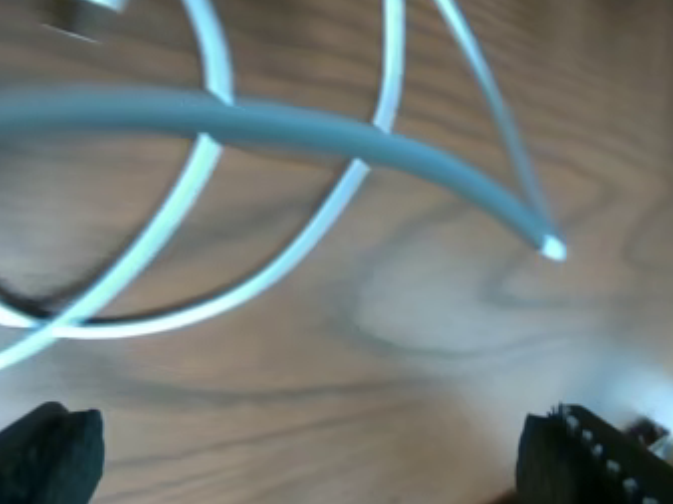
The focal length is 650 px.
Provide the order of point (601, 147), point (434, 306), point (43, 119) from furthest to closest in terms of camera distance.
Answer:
1. point (601, 147)
2. point (434, 306)
3. point (43, 119)

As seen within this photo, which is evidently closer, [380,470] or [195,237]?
[195,237]

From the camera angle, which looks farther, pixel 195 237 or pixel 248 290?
pixel 248 290

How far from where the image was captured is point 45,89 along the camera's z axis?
0.12 m

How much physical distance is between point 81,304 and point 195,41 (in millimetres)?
65

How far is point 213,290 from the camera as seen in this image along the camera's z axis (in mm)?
175

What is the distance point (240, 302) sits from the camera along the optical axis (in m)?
0.18

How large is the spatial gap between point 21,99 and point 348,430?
17.6 cm

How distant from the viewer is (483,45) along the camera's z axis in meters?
0.21

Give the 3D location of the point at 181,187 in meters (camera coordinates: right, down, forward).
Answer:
(-0.037, -0.015, 0.153)

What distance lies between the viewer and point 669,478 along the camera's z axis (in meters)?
0.07

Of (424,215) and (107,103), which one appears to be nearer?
(107,103)

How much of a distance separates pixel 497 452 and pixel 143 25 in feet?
1.03

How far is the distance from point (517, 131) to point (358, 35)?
0.10 m

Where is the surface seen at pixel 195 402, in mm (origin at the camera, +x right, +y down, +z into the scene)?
(-40, 43, 188)

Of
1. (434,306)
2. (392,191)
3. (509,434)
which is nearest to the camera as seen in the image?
(392,191)

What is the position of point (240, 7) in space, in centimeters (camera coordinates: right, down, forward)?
(-2.2, -5.5, 14.4)

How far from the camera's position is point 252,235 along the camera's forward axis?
0.578ft

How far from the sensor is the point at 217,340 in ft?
0.60

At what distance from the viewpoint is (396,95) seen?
19.3 cm

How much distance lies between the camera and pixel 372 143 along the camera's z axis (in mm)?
195

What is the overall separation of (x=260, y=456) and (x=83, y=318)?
0.09m

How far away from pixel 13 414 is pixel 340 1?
0.13 meters
